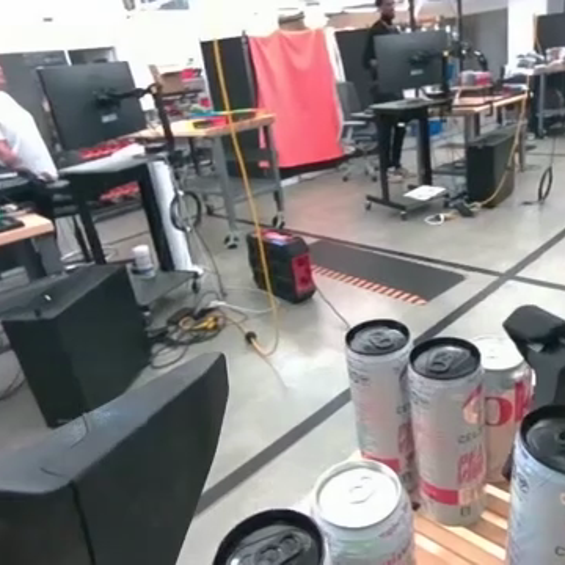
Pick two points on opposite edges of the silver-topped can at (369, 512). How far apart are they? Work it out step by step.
Physical size ≈ 6.0 cm
Edge pixels: (313, 512), (411, 512)
Size in the image = 411 - 313 = 98 px
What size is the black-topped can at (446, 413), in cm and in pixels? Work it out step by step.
Physical size ≈ 15.6 cm
Edge pixels: (444, 337), (451, 524)
Size in the image = √((451 - 444)² + (524 - 337)²) = 187 px
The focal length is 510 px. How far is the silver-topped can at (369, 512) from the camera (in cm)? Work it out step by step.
Distance = focal length × physical size / size in the image = 510 × 6.0 / 98 = 31.2 cm
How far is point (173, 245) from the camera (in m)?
3.39
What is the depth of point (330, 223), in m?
4.56
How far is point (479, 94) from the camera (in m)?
4.93
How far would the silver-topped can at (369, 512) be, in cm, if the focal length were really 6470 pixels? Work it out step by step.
Distance = focal length × physical size / size in the image = 6470 × 6.0 / 98 = 396.1 cm
